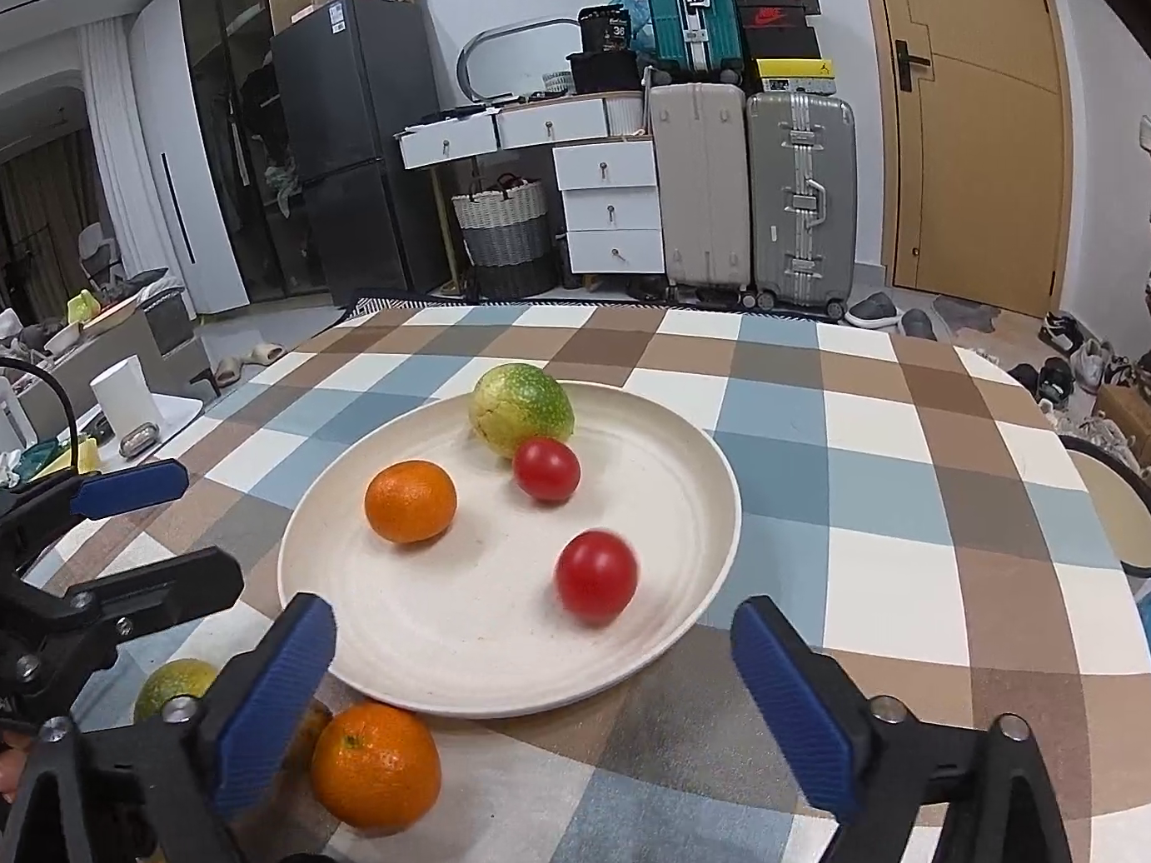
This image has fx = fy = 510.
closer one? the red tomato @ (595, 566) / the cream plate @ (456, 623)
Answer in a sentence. For the red tomato @ (595, 566) versus the cream plate @ (456, 623), closer to the camera is the red tomato.
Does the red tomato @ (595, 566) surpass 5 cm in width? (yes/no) No.
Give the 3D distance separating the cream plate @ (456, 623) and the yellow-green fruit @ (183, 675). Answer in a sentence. The segment joining the cream plate @ (456, 623) and the yellow-green fruit @ (183, 675) has a length of 10.7 cm.
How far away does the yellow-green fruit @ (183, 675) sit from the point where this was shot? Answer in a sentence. Relative to the camera, the yellow-green fruit @ (183, 675) sits at a depth of 13.2 cm.
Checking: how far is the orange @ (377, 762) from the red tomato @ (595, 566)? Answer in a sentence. The straight-line distance between the orange @ (377, 762) and the red tomato @ (595, 566) is 9.3 cm.
